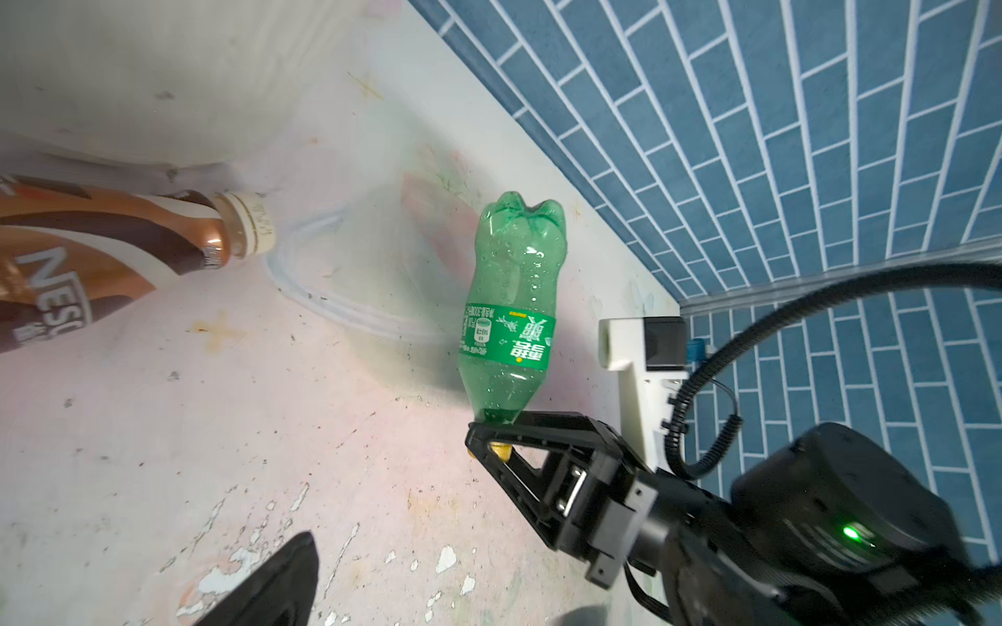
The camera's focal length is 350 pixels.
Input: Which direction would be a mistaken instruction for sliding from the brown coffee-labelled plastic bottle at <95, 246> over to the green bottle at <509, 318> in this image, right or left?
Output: Left
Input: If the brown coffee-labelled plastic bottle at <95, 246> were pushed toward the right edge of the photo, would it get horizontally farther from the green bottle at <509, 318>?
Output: No
